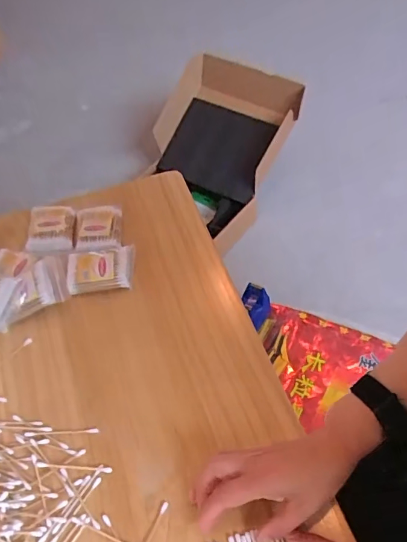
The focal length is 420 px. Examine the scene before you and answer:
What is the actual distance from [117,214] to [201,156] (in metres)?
0.964

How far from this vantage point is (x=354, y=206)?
1565 millimetres

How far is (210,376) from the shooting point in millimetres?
444

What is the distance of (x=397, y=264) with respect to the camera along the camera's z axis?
61.24 inches

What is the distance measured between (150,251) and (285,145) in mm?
904

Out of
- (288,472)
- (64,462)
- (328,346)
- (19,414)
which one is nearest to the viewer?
(288,472)

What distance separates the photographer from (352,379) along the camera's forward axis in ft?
3.192

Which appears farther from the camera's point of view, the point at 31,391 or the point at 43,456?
the point at 31,391

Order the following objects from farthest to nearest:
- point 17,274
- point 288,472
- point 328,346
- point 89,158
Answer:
point 89,158
point 328,346
point 17,274
point 288,472

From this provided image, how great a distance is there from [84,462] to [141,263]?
0.843 feet

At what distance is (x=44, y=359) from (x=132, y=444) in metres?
0.157

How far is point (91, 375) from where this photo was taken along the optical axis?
0.468 meters

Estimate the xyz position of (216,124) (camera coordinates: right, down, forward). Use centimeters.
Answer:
(5.3, -42.5, 155.3)

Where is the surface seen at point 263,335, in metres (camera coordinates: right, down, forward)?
(0.157, 0.178, 1.087)

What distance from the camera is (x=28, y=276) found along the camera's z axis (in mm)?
537

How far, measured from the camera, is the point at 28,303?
0.519 metres

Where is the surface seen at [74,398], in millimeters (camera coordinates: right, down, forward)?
(-137, 140, 446)

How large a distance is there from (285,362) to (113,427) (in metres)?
0.686

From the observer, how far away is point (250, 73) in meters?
1.491

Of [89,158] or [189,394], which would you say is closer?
[189,394]

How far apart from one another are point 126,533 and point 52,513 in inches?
2.77

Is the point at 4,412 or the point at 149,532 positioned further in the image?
the point at 4,412

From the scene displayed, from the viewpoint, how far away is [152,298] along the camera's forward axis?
0.528m
